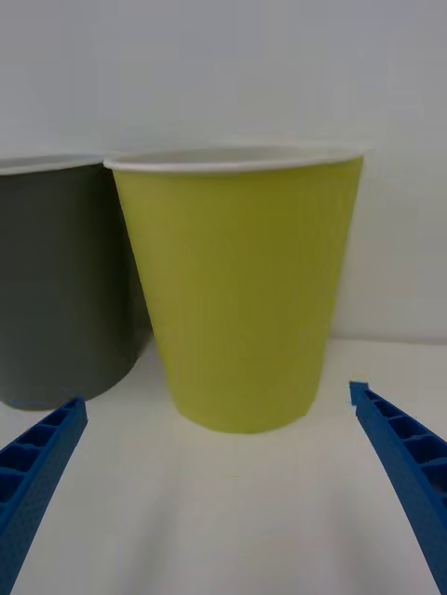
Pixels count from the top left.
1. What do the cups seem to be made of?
They seem to be made of paper.
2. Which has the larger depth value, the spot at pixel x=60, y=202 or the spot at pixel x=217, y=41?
the spot at pixel x=217, y=41
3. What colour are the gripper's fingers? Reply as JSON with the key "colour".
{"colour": "blue"}
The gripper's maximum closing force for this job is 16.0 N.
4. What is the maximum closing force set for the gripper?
The maximum closing force is 16.0 N.
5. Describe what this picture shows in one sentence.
Two paper cups, one yellow-green and one dark grey, stand on a white surface in front of a gripper's two blue fingers.
